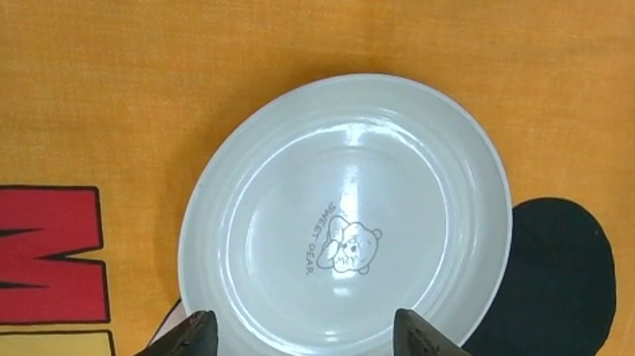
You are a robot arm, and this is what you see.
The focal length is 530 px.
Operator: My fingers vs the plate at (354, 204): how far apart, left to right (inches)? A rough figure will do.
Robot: From here, 1 inch to the right.
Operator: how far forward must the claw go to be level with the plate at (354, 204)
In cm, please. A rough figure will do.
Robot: Estimated 14 centimeters.
